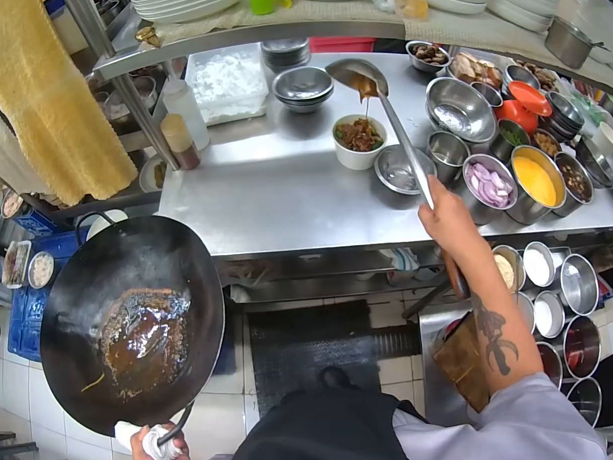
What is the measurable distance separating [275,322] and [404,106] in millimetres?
1097

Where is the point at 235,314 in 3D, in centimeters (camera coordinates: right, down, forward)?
(-33.9, 40.0, 140.4)

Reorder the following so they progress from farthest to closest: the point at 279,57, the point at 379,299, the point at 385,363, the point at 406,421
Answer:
the point at 379,299 > the point at 385,363 > the point at 279,57 > the point at 406,421

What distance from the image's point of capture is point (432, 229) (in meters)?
0.424

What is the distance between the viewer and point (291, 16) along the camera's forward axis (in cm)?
44.6

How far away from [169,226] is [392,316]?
3.827 feet

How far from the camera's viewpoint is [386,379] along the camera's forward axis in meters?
1.284

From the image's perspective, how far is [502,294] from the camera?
353mm

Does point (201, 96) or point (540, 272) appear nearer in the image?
point (540, 272)

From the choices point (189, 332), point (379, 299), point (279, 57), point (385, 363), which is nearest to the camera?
point (189, 332)

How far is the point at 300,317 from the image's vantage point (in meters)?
1.435

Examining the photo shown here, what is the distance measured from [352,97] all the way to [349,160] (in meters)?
0.301

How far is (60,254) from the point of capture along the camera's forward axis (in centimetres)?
100.0

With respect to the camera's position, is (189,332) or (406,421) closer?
(406,421)

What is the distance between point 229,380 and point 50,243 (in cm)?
108.1

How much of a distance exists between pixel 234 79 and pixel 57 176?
25.38 inches

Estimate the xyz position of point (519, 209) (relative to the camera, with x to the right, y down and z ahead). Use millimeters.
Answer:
(594, -66, 710)

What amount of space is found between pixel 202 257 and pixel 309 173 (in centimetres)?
40.0

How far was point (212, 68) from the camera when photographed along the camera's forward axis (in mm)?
969

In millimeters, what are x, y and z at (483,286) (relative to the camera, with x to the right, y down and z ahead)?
(240, 73, 362)

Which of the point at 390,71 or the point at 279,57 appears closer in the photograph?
the point at 279,57

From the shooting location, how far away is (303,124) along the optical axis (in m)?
0.899

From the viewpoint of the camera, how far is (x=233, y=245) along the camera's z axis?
708mm
